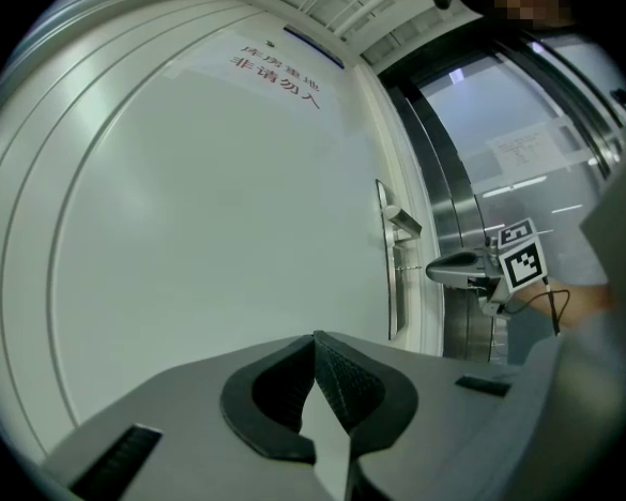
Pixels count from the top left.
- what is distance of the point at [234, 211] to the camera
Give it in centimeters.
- Around 14.2 cm.
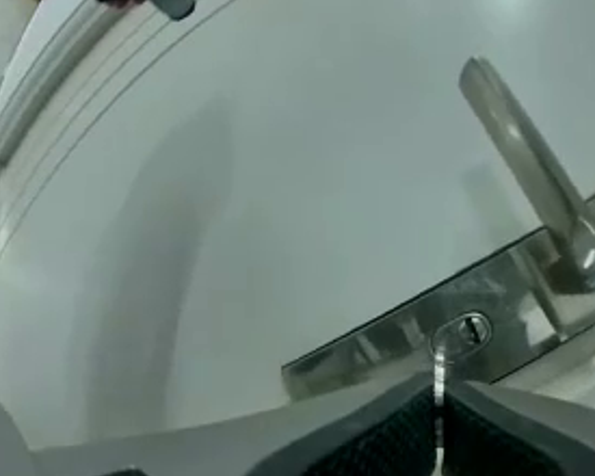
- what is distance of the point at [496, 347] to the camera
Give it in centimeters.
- Around 16.0 cm.
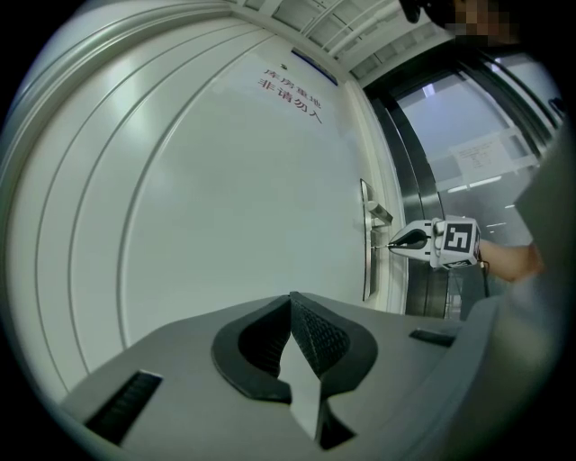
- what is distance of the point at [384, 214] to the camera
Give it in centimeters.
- Around 26.2 cm.
